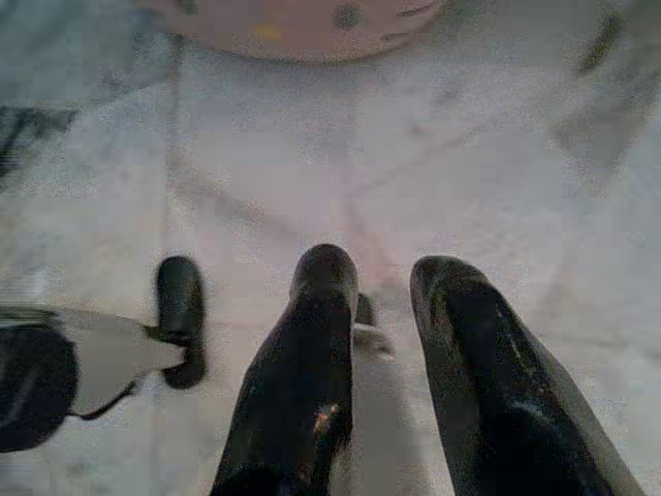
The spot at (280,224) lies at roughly 24.1 inches from the camera.
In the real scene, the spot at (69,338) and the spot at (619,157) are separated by 27.3 inches, point to point.
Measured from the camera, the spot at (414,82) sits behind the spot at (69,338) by 11.1 inches.
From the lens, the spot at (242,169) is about 24.1 inches away.
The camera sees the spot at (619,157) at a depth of 23.3 inches.
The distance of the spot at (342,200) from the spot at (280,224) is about 3.8 inches.
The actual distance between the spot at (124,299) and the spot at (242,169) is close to 10.4 inches.
